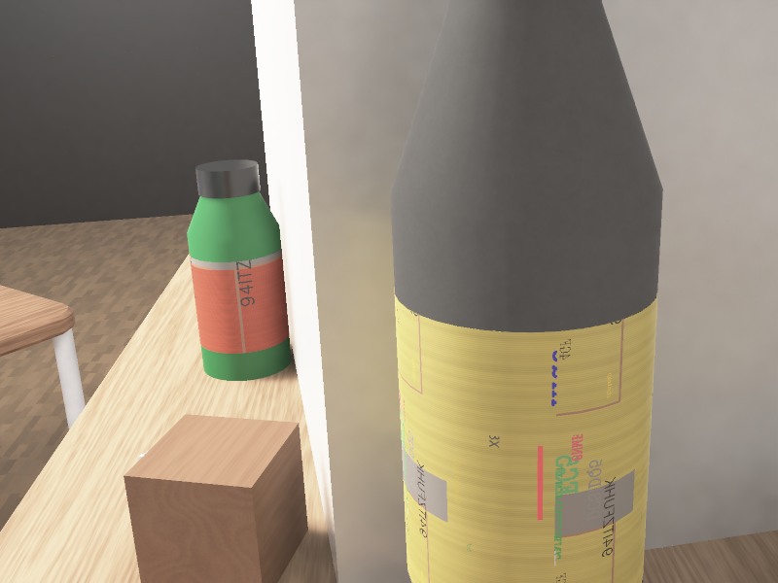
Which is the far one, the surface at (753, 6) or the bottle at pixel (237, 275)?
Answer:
The bottle at pixel (237, 275)
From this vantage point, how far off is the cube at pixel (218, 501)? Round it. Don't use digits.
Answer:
Twenty-seven centimetres
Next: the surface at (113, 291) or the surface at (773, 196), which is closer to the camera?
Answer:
The surface at (773, 196)
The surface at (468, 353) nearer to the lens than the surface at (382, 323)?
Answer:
Yes
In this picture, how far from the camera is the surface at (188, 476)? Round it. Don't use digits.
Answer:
Twenty-seven centimetres
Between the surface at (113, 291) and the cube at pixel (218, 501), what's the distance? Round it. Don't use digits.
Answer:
Two hundred seventy-one centimetres
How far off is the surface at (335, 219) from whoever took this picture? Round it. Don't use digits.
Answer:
Twenty-four centimetres
